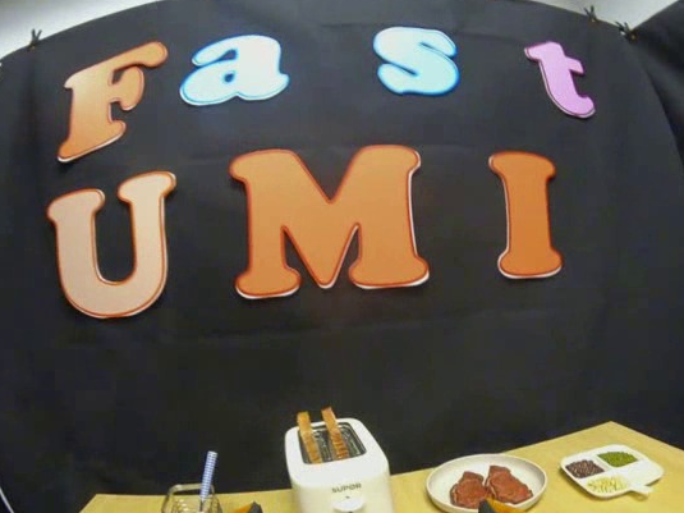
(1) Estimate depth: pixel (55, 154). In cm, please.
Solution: about 74 cm
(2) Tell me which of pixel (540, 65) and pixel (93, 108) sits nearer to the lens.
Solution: pixel (93, 108)
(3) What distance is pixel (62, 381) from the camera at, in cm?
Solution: about 66 cm
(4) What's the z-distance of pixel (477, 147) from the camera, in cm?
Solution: about 82 cm
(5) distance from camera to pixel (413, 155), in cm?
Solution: about 79 cm
